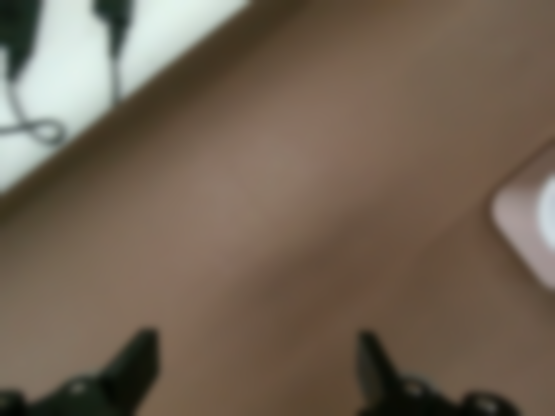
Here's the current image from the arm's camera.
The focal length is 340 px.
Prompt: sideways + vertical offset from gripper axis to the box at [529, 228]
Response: right: 32 cm, up: 2 cm

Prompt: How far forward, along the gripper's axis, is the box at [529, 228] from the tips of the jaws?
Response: approximately 26 cm

